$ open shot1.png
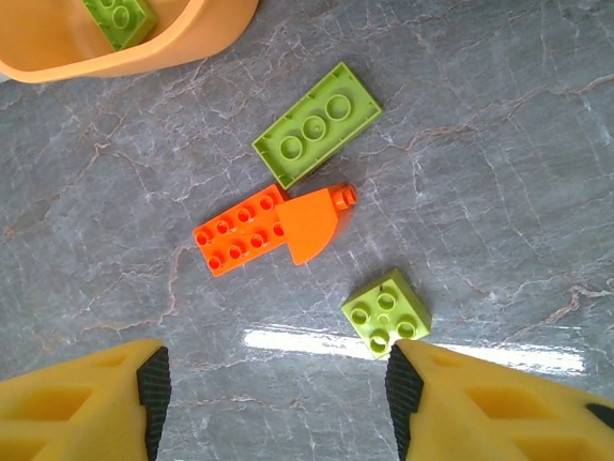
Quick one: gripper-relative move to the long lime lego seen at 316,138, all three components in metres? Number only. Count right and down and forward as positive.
(+0.020, -0.007, +0.139)
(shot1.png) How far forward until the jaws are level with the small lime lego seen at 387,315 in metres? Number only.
0.090
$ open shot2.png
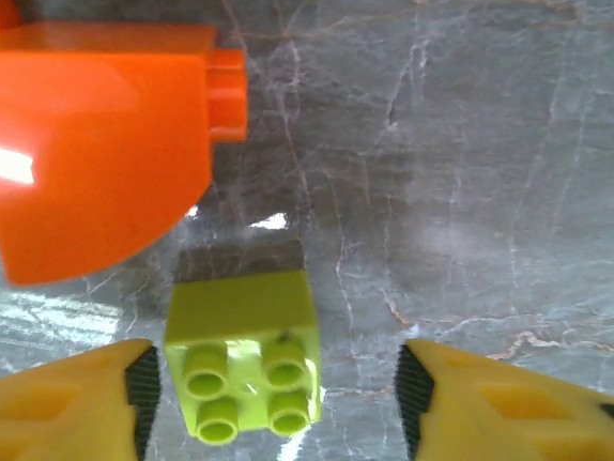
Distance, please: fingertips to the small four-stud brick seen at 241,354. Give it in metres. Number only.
0.012
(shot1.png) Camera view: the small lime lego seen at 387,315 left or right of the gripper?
right
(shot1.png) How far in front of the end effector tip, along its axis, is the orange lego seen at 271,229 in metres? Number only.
0.129
